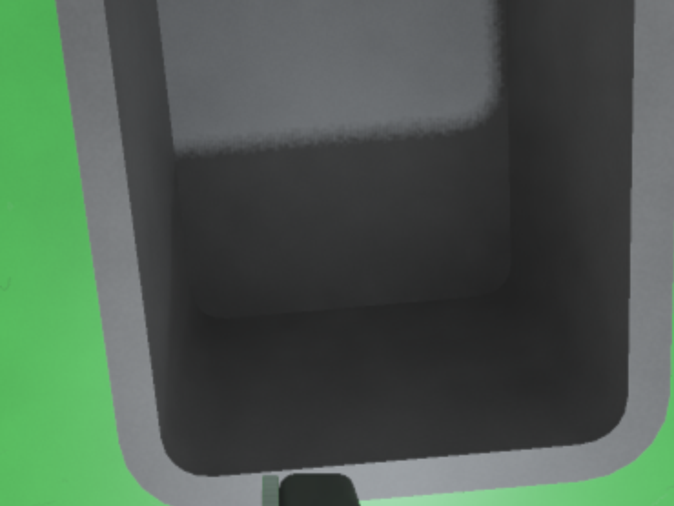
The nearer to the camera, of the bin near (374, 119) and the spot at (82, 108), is the spot at (82, 108).
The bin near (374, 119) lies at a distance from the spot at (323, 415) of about 8.3 cm.
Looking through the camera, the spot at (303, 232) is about 24.5 cm away.
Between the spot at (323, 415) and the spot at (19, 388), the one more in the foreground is the spot at (323, 415).
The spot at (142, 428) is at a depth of 17.0 cm.
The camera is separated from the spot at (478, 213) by 24.8 cm.
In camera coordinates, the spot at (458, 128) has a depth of 24.0 cm.
